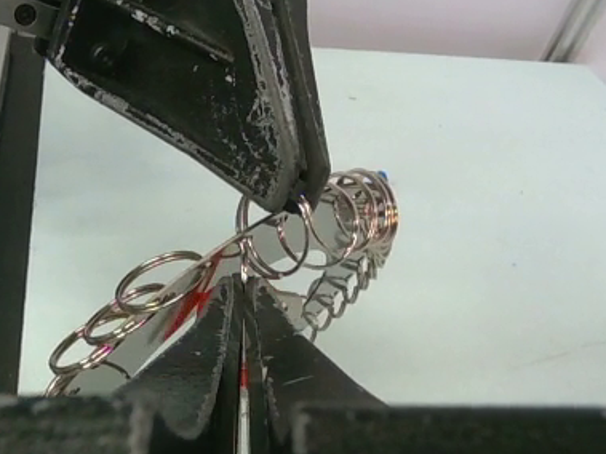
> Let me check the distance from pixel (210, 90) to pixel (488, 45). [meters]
approx 0.81 m
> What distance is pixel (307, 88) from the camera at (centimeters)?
15 cm, roughly.
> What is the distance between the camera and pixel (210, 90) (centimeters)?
Roughly 15 cm from the viewpoint.
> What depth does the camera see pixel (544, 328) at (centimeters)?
Looks like 52 cm.
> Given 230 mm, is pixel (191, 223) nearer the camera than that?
No.
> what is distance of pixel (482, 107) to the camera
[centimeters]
The camera is 74 cm from pixel (482, 107).
